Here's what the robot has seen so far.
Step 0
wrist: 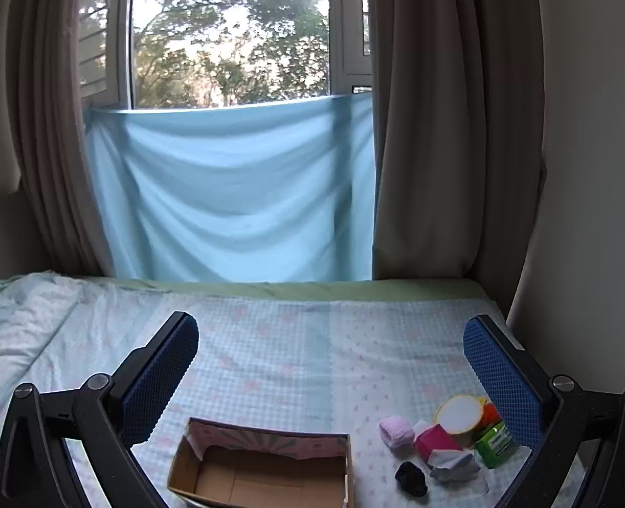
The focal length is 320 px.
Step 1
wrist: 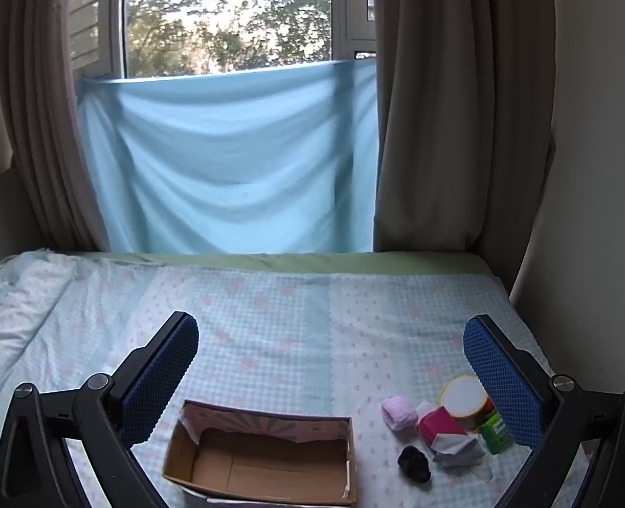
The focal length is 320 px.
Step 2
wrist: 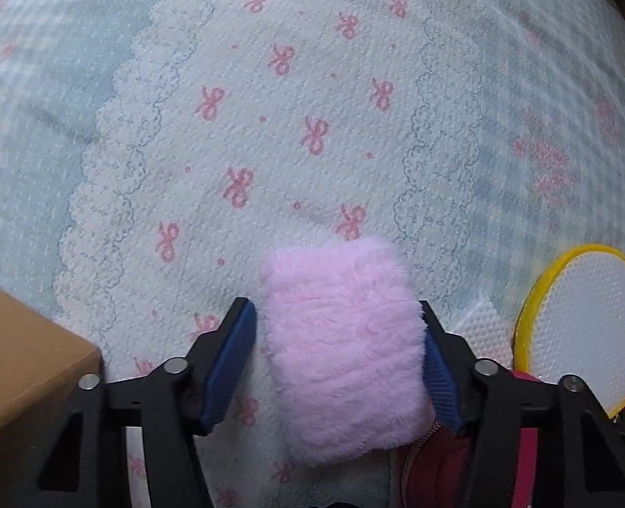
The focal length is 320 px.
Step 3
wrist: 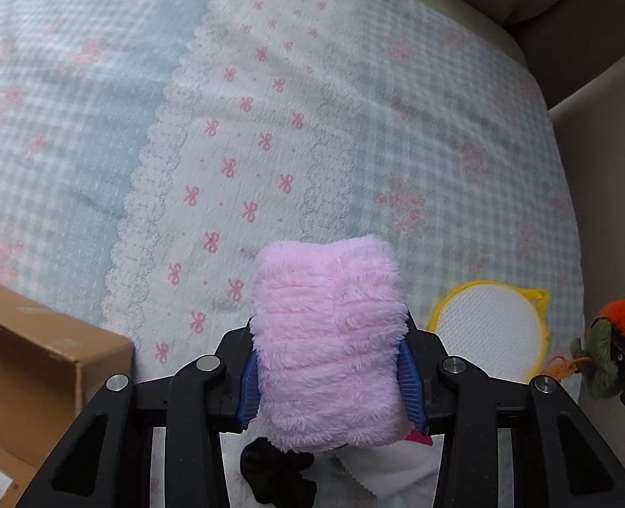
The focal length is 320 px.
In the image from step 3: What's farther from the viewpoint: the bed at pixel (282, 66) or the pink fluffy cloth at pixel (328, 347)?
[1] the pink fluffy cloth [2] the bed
[2] the bed
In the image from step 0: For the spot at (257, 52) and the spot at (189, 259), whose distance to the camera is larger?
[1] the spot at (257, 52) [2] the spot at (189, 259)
[2] the spot at (189, 259)
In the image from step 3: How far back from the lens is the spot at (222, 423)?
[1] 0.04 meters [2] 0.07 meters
[2] 0.07 meters
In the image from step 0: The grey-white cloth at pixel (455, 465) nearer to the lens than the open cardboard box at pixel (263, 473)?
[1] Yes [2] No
[1] Yes
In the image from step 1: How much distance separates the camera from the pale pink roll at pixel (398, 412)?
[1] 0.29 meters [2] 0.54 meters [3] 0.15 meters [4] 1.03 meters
[2] 0.54 meters
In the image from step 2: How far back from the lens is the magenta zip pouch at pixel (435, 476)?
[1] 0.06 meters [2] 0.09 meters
[2] 0.09 meters
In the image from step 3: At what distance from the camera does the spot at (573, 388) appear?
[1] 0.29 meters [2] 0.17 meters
[1] 0.29 meters
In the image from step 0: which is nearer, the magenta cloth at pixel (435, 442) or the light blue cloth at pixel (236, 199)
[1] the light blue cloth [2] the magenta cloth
[2] the magenta cloth
